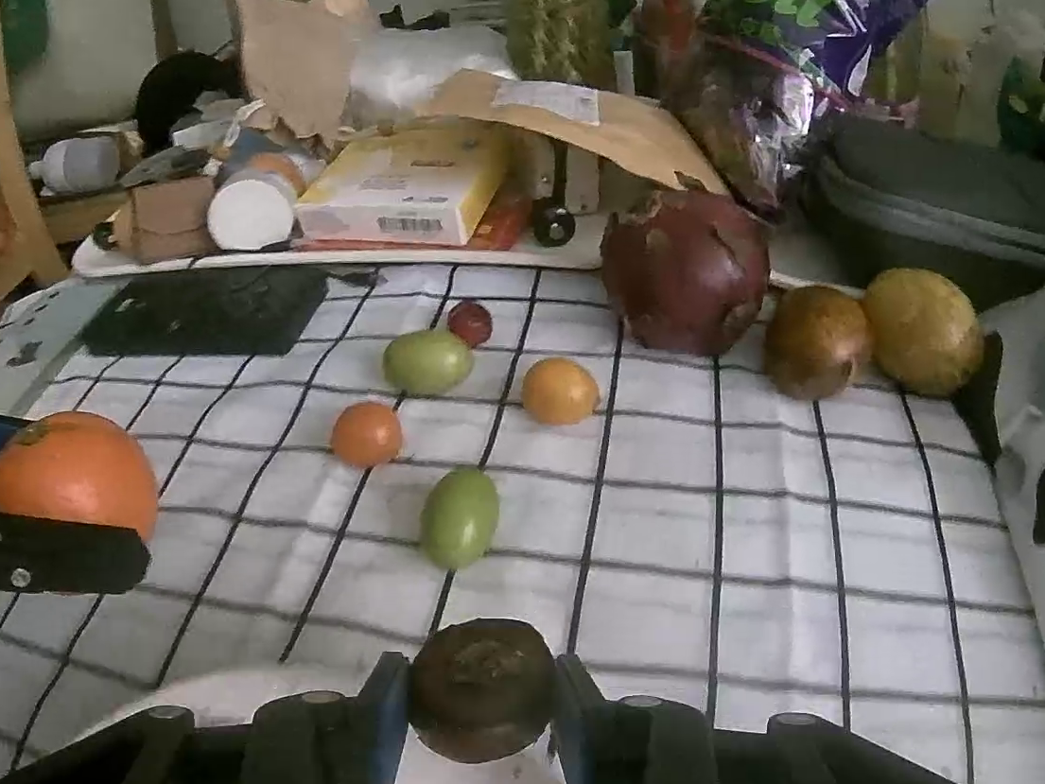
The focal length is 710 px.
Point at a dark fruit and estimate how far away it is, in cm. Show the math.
Location: (481, 688)
Edges: (482, 618), (482, 763)
Size in pixels = 763 - 618 = 145 px
Real size: about 2.9 cm
Depth = focal length * real size / size in pixels = 710 * 2.9 / 145 = 14.2 cm
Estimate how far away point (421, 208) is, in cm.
37.4
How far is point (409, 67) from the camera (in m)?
0.421
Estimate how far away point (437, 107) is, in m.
0.320
